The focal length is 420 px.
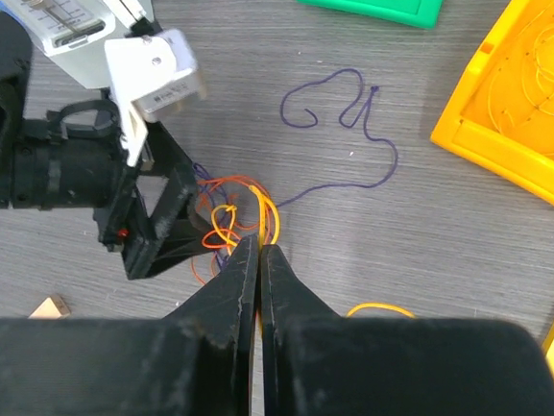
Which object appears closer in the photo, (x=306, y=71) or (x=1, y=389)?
(x=1, y=389)

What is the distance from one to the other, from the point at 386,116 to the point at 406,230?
99mm

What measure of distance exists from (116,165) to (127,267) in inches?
3.02

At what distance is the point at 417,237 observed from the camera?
1.126 feet

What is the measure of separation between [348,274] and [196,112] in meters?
0.211

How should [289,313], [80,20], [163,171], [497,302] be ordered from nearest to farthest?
[289,313], [163,171], [497,302], [80,20]

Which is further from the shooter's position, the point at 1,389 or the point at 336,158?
the point at 336,158

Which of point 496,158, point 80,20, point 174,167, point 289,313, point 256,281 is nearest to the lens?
point 289,313

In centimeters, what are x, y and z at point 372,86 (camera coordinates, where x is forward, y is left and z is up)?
(36.3, -8.3, 10.6)

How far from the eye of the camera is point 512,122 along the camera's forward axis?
1.077 ft

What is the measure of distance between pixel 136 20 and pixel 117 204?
11.3cm

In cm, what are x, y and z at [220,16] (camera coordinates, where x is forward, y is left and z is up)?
(40.8, 5.7, 19.1)

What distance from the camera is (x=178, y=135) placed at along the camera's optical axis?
40.7 cm

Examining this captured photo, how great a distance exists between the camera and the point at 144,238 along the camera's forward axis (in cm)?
27.3

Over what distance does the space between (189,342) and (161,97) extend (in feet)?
0.677

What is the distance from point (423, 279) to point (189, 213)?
0.644 feet

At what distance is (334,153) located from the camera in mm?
367

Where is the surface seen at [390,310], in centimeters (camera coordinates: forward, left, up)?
(34.3, -9.3, -8.4)

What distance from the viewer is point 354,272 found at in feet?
1.158

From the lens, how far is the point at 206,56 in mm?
408

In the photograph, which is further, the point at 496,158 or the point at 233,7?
the point at 233,7

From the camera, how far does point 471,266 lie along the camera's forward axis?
0.331 meters

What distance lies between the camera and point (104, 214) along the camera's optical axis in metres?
0.275
